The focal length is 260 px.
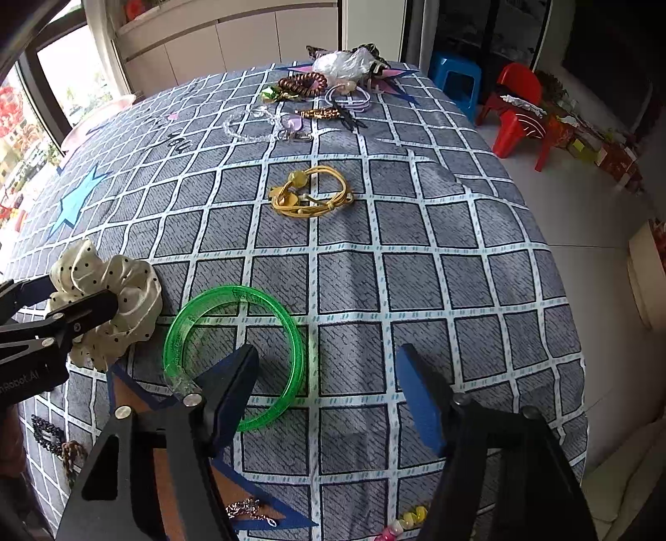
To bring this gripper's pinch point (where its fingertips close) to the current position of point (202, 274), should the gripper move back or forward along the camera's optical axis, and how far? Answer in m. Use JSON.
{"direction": "forward", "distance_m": 0.020}

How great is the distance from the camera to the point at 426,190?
7.05 inches

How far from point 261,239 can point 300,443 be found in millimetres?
122

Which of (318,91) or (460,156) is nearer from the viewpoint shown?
(460,156)

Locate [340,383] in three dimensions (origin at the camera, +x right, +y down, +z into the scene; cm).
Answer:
(0.7, 5.0, 12.2)

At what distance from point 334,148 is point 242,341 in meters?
0.168

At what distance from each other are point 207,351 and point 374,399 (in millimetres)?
93

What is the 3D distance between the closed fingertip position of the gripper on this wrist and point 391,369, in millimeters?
34

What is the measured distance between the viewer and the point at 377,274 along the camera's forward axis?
0.483 ft

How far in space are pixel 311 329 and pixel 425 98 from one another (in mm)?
333

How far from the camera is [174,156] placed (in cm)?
21.0

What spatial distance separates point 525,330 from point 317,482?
0.156 metres

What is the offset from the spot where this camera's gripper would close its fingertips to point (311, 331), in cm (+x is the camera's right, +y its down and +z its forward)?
(-0.9, -1.2, 0.5)

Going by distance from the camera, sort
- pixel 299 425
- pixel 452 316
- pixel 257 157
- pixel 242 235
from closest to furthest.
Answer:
pixel 299 425
pixel 452 316
pixel 242 235
pixel 257 157

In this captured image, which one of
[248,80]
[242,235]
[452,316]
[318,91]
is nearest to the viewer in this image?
[452,316]

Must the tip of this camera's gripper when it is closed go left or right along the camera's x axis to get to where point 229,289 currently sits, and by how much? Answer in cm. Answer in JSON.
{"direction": "left", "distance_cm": 5.5}

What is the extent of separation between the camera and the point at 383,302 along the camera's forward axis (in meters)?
0.140

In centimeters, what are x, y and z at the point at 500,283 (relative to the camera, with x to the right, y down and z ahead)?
(12.0, -0.1, 14.6)

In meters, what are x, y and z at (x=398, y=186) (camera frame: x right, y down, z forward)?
(0.055, -0.074, 0.180)

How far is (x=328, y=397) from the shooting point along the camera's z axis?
0.392 ft

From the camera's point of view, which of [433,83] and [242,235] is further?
[433,83]

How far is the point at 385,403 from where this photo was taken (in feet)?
0.383

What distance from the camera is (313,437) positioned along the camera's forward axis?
11.0cm

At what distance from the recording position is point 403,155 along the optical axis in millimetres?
187

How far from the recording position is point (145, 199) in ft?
0.602

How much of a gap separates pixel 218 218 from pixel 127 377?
0.128 meters

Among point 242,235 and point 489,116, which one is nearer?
point 242,235
